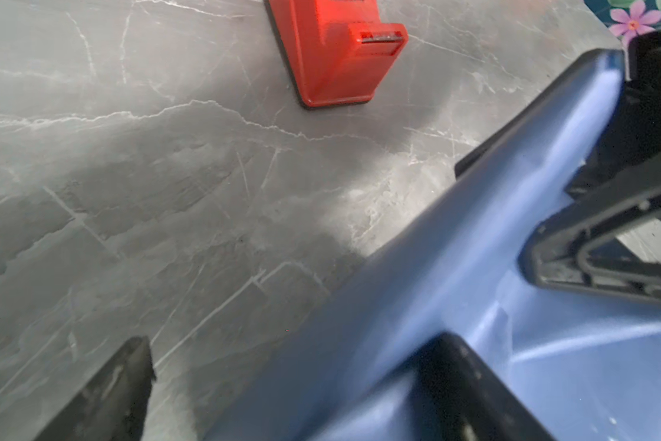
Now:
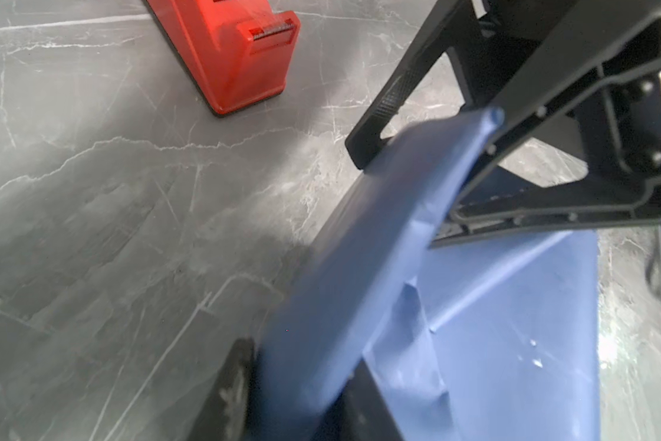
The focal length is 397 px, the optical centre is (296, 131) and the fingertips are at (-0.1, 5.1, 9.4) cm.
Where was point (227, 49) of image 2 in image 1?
[332, 46]
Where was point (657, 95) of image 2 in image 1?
out of view
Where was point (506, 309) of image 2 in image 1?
[592, 375]
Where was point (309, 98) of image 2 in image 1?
[392, 115]
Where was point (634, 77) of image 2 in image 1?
out of view
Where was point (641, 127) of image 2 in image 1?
out of view
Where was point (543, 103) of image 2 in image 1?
out of view
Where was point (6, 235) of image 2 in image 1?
[102, 159]
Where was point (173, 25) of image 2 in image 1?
[284, 12]
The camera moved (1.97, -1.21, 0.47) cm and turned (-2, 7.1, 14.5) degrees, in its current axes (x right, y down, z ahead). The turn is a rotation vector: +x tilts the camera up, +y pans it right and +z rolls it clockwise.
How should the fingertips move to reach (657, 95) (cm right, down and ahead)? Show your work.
Match in image 1: out of view, so can't triangulate
Depth by eye ≈ 9.9 cm
Right of the camera = (x − centre x) × depth ÷ focal length = (657 − 296) × 9.9 ÷ 397 = 9.0 cm
Down from the camera = (y − centre y) × depth ÷ focal length = (95 − 131) × 9.9 ÷ 397 = -0.9 cm
Offset = (right, down, depth) − fingertips = (9.0, -0.9, 9.9) − (-0.1, 5.1, 9.4) = (9.1, -6.0, 0.5) cm
Between the fingers? no
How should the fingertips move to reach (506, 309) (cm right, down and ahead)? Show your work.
Match in image 1: (592, 375)
Lens distortion: small
Without the rotation = (592, 375) rotated by (2, -7.1, -14.5) degrees = (561, 270)
Parallax in x = 561 − 506 = 55 px
Pixels from centre = 561 − 296 = 265 px
Depth = (focal length × move right − pixels from centre × move ahead) ÷ parallax = (397 × 1.97 − 265 × 0.47) ÷ 55 = (782.09 − 124.55) ÷ 55 = 657.54 ÷ 55 = 12.0 cm
Right of the camera ≈ 6.5 cm
Down from the camera ≈ 5.0 cm
Offset = (right, down, depth) − fingertips = (6.5, 5.0, 12.0) − (-0.1, 5.1, 9.4) = (6.6, -0.1, 2.6) cm
Between the fingers? no
